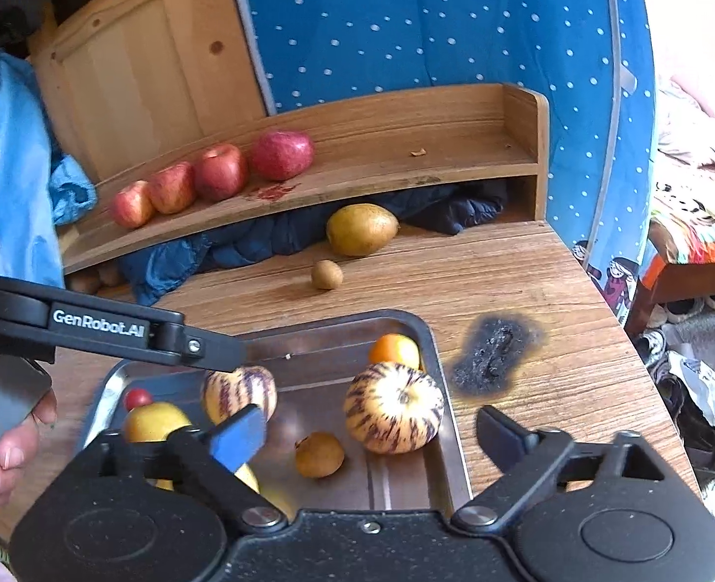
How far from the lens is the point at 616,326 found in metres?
0.24

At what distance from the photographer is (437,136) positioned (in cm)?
41.8

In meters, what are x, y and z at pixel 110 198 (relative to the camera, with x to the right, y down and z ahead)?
(-0.380, -0.150, 0.463)

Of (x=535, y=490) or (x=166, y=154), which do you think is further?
(x=166, y=154)

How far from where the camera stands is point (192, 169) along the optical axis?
1.333 ft

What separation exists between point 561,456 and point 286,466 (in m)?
0.18

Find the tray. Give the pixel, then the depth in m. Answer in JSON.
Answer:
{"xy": [445, 445], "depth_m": 0.188}

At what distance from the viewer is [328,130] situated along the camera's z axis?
418 mm

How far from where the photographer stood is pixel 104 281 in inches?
17.77

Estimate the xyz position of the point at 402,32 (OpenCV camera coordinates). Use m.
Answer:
(0.048, -0.299, 0.347)

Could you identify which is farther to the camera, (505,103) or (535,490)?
(505,103)

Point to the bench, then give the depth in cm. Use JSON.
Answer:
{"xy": [514, 277], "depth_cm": 30.6}

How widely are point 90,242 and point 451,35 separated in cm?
56.7

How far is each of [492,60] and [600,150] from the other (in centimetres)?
17.3

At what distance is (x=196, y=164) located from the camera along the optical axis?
0.39m

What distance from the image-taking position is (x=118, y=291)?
448 mm

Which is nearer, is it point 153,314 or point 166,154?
point 153,314

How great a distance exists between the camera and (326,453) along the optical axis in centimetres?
19.4

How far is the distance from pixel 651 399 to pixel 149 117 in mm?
625

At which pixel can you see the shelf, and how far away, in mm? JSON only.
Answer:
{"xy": [415, 134], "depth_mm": 417}
